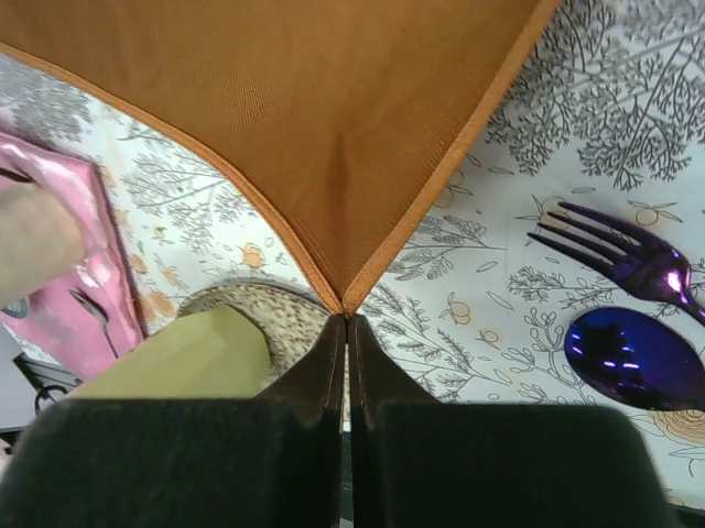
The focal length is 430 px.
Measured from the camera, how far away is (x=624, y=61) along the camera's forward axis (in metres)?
0.134

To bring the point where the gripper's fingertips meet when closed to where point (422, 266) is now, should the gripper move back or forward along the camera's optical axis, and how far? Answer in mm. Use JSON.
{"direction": "forward", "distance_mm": 64}

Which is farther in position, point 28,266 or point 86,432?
point 28,266

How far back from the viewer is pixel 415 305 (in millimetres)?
228

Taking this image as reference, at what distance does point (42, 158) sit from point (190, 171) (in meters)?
0.136

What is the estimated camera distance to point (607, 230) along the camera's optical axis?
16.1 centimetres

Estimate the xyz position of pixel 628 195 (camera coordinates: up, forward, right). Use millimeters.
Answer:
(26, 152, 98)

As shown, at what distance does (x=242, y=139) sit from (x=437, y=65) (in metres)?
0.097

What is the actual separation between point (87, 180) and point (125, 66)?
0.373ft

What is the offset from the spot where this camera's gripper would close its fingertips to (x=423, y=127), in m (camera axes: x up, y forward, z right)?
(0.073, 0.015, 0.028)

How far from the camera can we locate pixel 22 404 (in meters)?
0.747

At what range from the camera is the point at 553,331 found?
19.6cm

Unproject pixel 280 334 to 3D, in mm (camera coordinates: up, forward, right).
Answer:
(-45, 293, -49)

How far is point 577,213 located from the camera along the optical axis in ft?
0.539

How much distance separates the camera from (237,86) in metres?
0.200

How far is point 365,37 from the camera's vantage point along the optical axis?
165mm

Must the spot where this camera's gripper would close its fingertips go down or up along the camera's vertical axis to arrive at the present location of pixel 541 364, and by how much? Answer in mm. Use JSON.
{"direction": "down", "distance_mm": 27}

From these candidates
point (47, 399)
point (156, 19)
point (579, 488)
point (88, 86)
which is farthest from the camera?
point (47, 399)

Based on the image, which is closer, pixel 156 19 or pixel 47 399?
pixel 156 19

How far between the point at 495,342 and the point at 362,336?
0.120m

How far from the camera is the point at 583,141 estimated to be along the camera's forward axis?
0.151 meters

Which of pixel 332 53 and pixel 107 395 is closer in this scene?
pixel 332 53

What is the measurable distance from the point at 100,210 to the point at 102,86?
0.378 ft

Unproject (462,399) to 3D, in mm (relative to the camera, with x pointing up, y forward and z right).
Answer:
(-75, 249, 63)

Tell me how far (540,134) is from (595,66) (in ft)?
0.088

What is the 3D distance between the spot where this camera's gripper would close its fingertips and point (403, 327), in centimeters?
9.8

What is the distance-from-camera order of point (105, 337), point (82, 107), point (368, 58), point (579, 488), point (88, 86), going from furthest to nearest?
1. point (105, 337)
2. point (82, 107)
3. point (88, 86)
4. point (368, 58)
5. point (579, 488)
